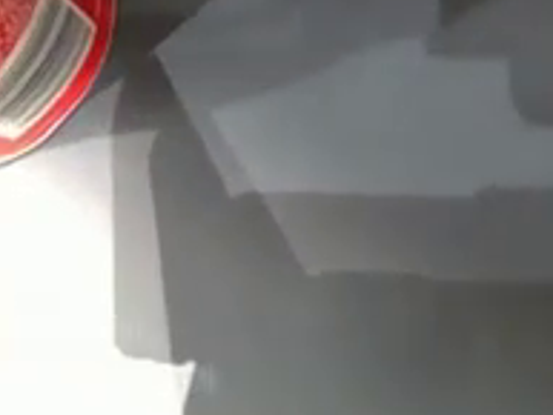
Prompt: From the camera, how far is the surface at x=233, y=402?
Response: approx. 0.186 metres

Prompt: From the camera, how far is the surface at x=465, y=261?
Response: approx. 0.184 metres

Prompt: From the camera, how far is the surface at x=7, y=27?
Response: approx. 0.147 metres

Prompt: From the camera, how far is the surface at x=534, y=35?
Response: approx. 0.186 metres

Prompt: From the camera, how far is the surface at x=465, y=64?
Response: approx. 0.186 metres

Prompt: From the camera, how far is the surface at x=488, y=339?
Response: approx. 0.183 metres

